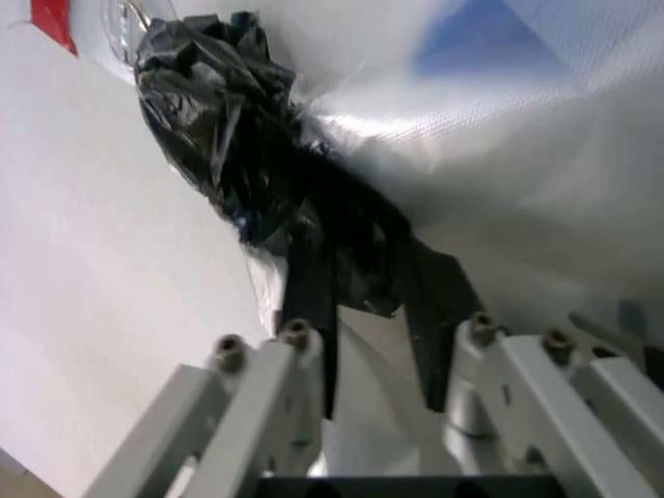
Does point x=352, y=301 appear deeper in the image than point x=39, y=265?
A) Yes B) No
B
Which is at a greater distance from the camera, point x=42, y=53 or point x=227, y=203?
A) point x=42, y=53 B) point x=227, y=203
A
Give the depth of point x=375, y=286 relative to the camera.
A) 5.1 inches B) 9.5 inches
A
